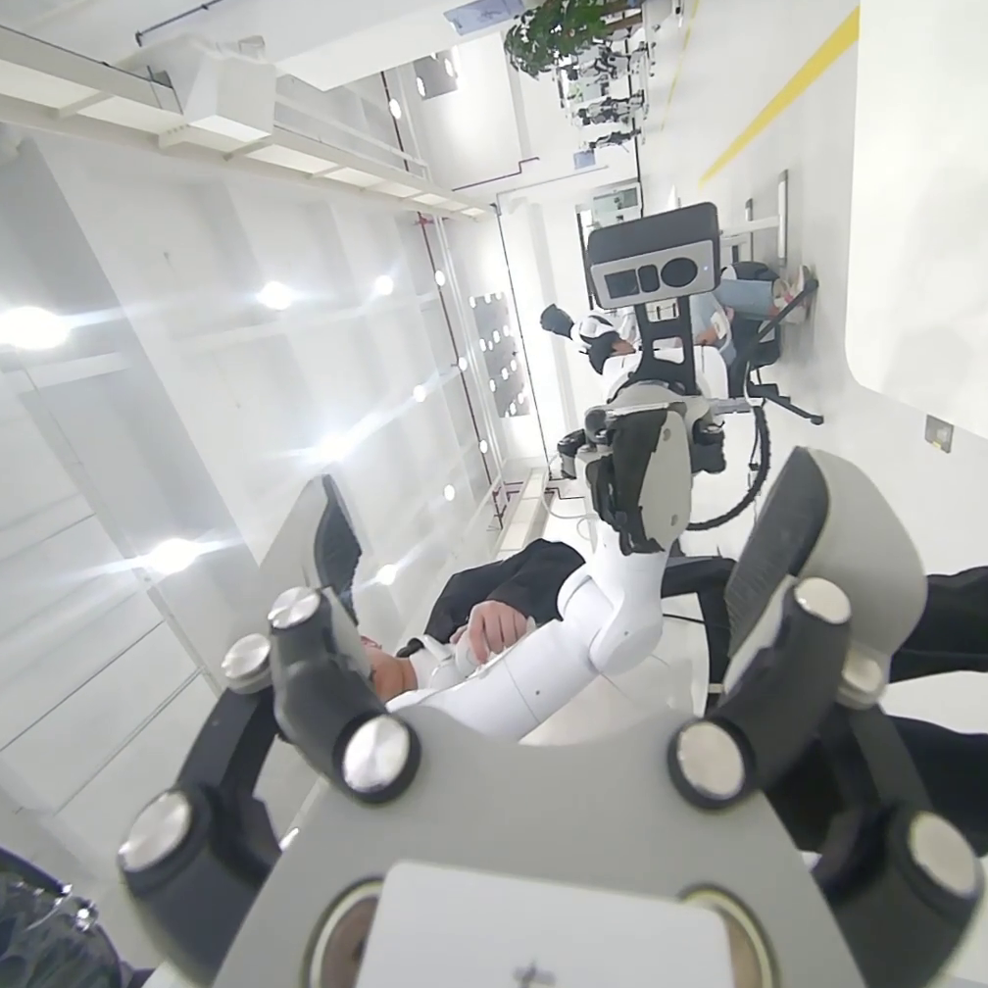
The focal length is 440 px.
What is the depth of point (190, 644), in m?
4.339
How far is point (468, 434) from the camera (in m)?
7.736
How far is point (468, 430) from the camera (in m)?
7.738
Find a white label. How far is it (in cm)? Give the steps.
Location: (451, 931)
Opposite edges: (372, 929), (724, 929)
Size in pixels = 724 - 372 = 352 px
Actual size ≈ 3.7 cm
Depth = focal length · actual size / size in pixels = 440 · 3.7 / 352 = 4.6 cm
